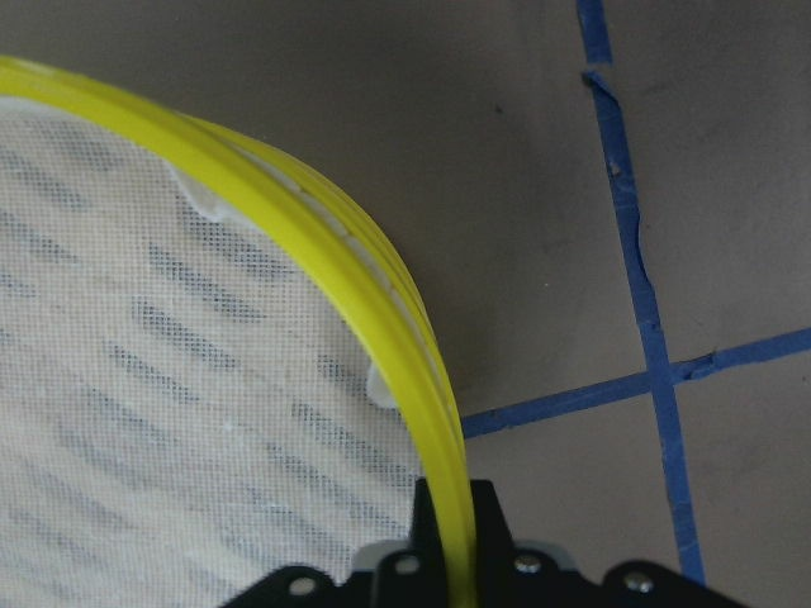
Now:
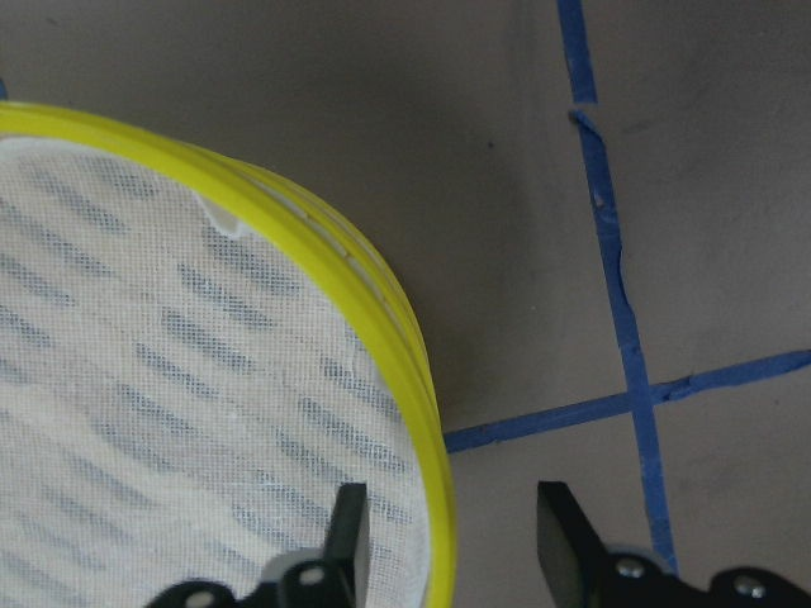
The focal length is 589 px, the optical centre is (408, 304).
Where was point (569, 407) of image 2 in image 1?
[586, 389]
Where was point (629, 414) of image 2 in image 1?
[648, 395]
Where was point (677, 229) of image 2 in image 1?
[698, 198]
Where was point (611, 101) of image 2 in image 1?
[627, 61]
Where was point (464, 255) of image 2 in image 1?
[472, 229]
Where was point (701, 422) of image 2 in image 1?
[724, 401]
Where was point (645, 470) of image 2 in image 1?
[666, 453]
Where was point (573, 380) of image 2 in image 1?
[589, 360]
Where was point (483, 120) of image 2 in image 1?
[491, 84]
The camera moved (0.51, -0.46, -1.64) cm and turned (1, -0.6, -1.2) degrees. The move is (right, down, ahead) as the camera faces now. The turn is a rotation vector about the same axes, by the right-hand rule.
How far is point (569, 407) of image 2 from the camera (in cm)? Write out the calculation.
In image 1: (586, 389)
Lens distortion: small
Corrected for the turn = (586, 389) rotated by (-1, 0.6, 1.2) degrees = (591, 404)
Disparity in x = 591 - 569 = 22 px
Pixels from centre = 591 - 408 = 183 px
Depth = (focal length × move right - pixels from centre × move ahead) / disparity = (589 × 0.51 - 183 × (-1.64)) / 22 = (300.39 - (-300.12)) / 22 = 600.51 / 22 = 27.3 cm
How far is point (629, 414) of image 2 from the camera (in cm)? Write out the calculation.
In image 1: (648, 395)
Lens distortion: small
Corrected for the turn = (648, 395) rotated by (-1, 0.6, 1.2) degrees = (654, 411)
Disparity in x = 654 - 629 = 25 px
Pixels from centre = 654 - 408 = 246 px
Depth = (focal length × move right - pixels from centre × move ahead) / disparity = (589 × 0.51 - 246 × (-1.64)) / 25 = (300.39 - (-403.44)) / 25 = 703.83 / 25 = 28.2 cm
